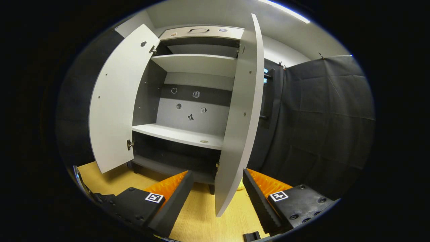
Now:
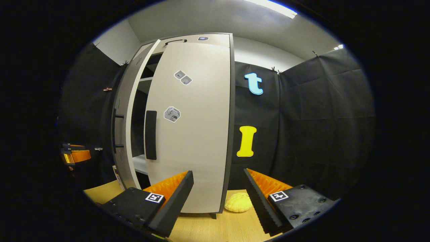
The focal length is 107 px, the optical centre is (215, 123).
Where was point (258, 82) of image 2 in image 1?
[264, 73]
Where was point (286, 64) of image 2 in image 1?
[291, 60]
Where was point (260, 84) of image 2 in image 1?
[266, 74]
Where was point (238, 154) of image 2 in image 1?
hidden
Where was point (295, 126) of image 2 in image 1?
[293, 116]
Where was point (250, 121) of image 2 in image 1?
hidden
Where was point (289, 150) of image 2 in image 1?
[285, 138]
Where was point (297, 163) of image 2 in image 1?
[291, 151]
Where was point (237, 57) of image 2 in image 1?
hidden
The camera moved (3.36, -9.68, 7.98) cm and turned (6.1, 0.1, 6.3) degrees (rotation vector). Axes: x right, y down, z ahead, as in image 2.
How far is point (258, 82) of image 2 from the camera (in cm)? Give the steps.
Same point in image 1: (264, 73)
Lens distortion: too large to triangulate
Depth ≈ 93.0 cm
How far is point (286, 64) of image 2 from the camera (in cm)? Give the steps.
Same point in image 1: (291, 60)
Lens distortion: too large to triangulate
Depth ≈ 107.3 cm
